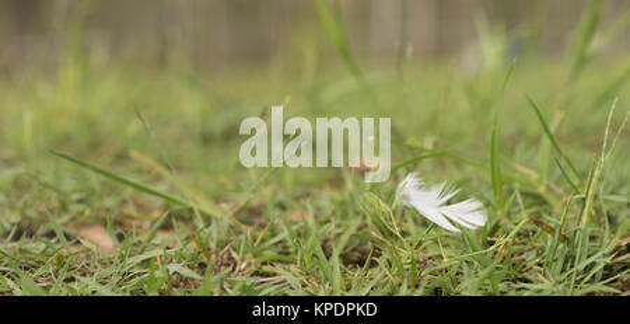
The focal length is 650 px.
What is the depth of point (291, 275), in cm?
29.1
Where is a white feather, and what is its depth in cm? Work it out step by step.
Pixel: (438, 206)
Edges: (398, 185), (485, 223)
Apparent span = sqrt((485 - 398)^2 + (223 - 185)^2) = 95 px
Physical span ≈ 4.4 cm
Depth = focal length * physical span / apparent span = 650 * 4.4 / 95 = 30.1 cm
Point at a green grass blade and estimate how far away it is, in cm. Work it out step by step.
Pixel: (126, 181)
Edges: (51, 152), (213, 213)
Apparent span = sqrt((213 - 51)^2 + (213 - 152)^2) = 173 px
Physical span ≈ 8.7 cm
Depth = focal length * physical span / apparent span = 650 * 8.7 / 173 = 32.7 cm
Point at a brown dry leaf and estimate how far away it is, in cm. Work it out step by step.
Pixel: (97, 237)
Edges: (79, 227), (116, 248)
Apparent span = sqrt((116 - 79)^2 + (248 - 227)^2) = 43 px
Physical span ≈ 2.3 cm
Depth = focal length * physical span / apparent span = 650 * 2.3 / 43 = 34.8 cm
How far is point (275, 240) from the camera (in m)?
0.316
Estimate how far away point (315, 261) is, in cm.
29.9
